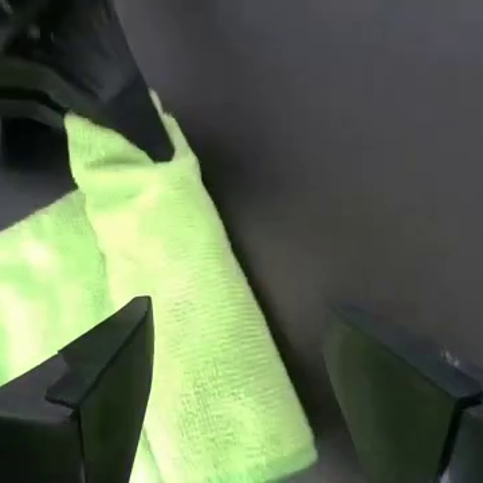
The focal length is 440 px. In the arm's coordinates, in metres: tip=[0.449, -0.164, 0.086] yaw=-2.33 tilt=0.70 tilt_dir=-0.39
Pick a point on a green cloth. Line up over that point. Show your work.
Green cloth: at (128, 240)
Going straight down, the gripper lands at: (289, 346)
Gap right in the image ≈ -0.063 m
Gap up in the image ≈ 0.044 m
Image right, in the arm's axes = (cos(yaw), sin(yaw)) = (cos(-2.33), sin(-2.33)) = (-0.688, -0.725)
Image up, in the arm's axes = (-sin(yaw), cos(yaw)) = (0.725, -0.688)
Move = gap right * image right + gap up * image up = -0.063 * (-0.688, -0.725) + 0.044 * (0.725, -0.688) = (0.075, 0.015) m
Target = tip + move = (0.449, -0.164) + (0.075, 0.015) = (0.524, -0.149) m
Length of the move = sqrt(0.075^2 + 0.015^2) = 0.076 m
Lined up before moving (within 0.02 m)? 0.076 >= 0.02, so no
